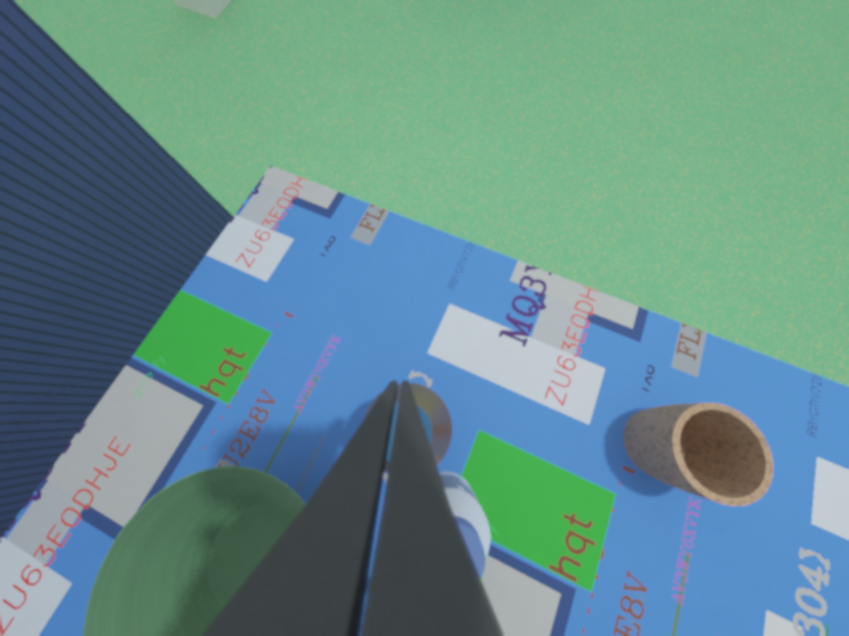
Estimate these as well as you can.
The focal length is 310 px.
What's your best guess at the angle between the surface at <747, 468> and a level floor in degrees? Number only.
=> 90
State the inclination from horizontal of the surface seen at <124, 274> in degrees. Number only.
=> 90
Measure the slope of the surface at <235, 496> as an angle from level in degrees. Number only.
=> 57
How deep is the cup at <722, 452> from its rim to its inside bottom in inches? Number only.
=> 2.2
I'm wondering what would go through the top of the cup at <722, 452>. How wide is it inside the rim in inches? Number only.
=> 2.1
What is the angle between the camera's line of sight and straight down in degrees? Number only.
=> 17
